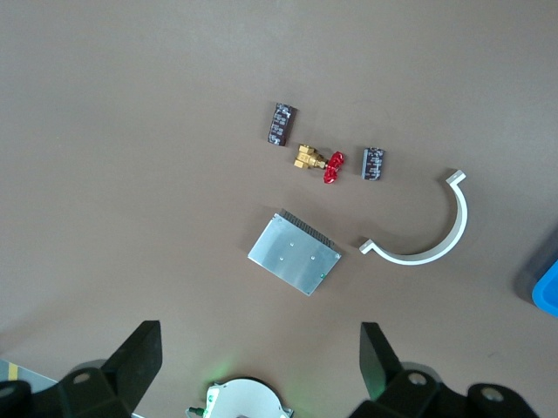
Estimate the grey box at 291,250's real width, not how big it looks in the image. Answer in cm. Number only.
12.9

